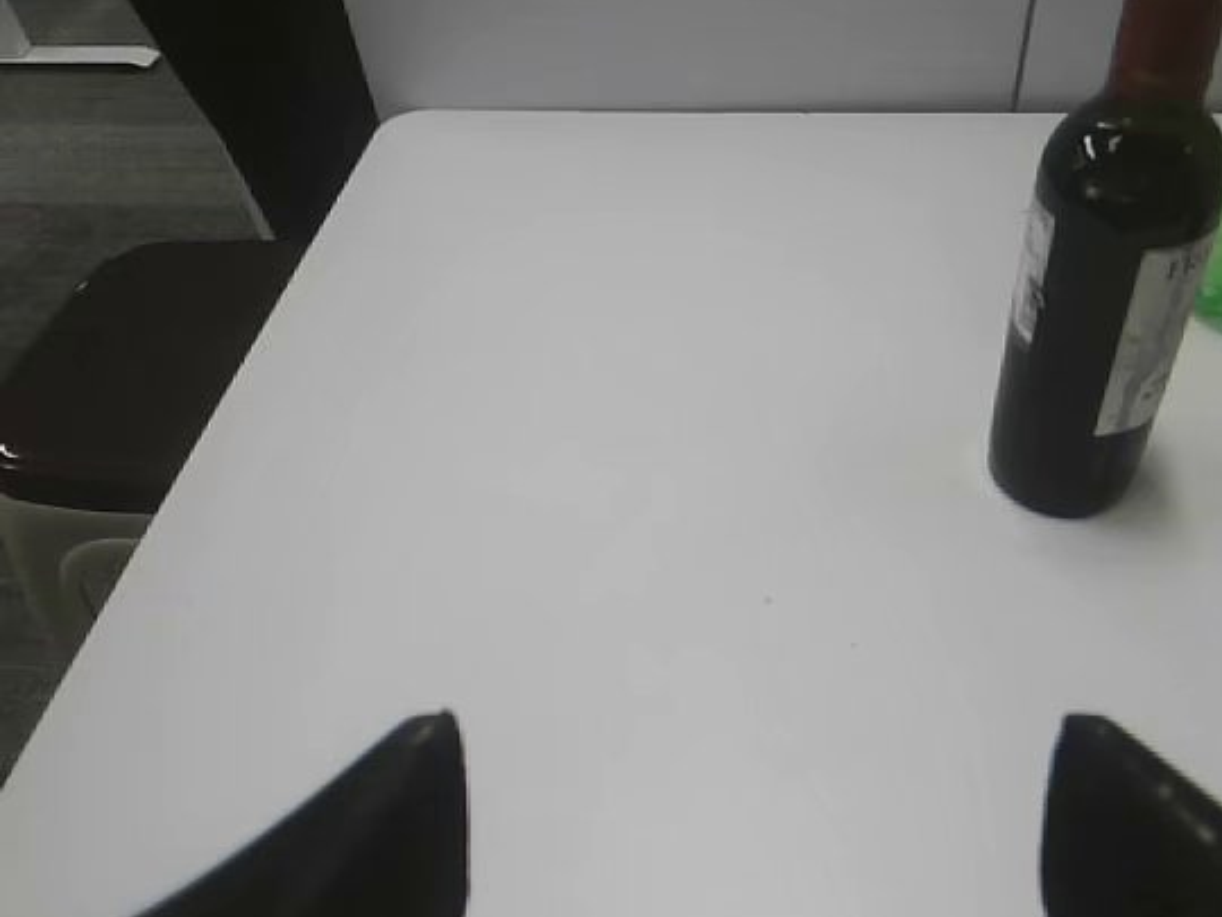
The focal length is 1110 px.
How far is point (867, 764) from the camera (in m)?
0.363
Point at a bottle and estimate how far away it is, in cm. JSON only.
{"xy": [1134, 173], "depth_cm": 33.1}
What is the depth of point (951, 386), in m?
0.485
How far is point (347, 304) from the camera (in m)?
0.542
